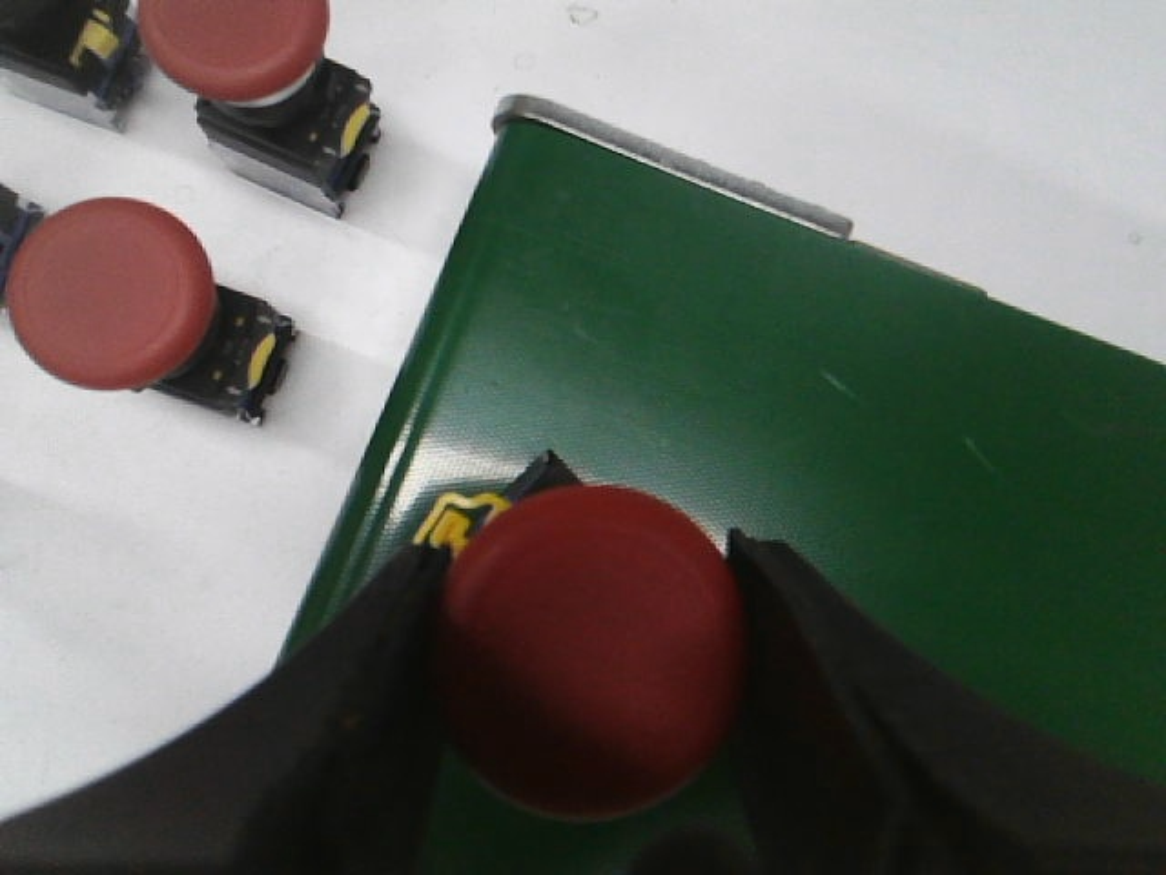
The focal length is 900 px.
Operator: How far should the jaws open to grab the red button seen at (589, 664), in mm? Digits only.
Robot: 36
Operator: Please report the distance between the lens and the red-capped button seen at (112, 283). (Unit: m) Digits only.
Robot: 0.176
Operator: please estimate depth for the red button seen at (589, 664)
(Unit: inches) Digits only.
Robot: 4.1
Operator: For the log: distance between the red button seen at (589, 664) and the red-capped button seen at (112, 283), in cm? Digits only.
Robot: 12.8
